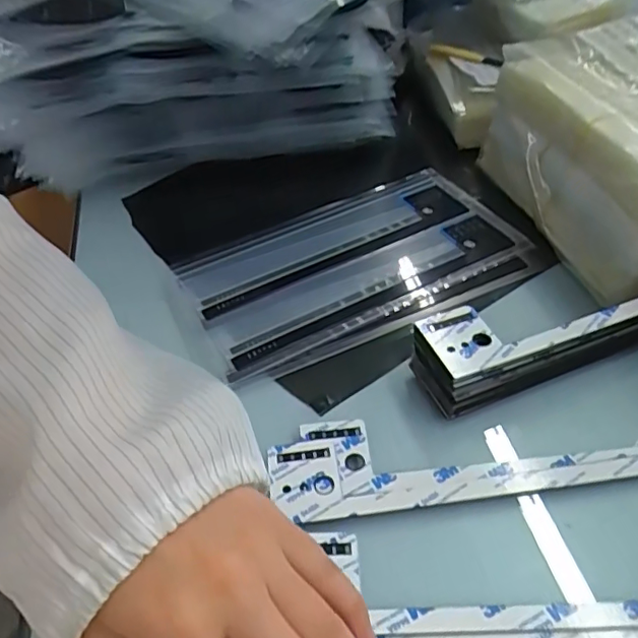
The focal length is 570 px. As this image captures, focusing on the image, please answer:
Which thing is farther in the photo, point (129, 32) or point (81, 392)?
point (129, 32)

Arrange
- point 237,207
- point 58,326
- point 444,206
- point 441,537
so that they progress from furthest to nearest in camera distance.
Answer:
point 237,207 → point 444,206 → point 441,537 → point 58,326

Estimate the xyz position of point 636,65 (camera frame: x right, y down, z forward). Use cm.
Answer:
(21.3, -17.0, 38.1)

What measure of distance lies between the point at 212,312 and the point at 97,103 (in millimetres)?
183

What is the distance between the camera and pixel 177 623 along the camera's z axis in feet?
0.628

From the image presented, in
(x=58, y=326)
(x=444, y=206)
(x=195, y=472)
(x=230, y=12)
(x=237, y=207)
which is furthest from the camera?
(x=237, y=207)

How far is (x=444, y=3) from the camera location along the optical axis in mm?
592

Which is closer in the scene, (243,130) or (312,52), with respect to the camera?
(312,52)

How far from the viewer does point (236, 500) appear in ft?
0.757

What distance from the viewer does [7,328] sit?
0.255 meters

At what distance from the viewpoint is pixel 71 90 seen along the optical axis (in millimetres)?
405

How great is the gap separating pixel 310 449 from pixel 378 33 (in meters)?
0.503

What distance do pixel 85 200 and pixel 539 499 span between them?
1.386ft

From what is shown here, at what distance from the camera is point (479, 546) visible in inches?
11.06

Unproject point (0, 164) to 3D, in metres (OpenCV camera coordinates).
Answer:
(-0.252, -0.122, 0.448)

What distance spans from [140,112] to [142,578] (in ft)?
1.140

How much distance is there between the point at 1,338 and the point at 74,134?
24.1cm

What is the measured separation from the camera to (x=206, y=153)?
499 mm

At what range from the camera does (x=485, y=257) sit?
0.398m

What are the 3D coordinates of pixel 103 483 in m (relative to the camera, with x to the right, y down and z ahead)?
(-0.079, 0.060, 0.207)

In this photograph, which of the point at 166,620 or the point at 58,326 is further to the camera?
the point at 58,326

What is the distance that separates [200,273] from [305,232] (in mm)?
86

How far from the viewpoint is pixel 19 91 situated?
41.0 cm
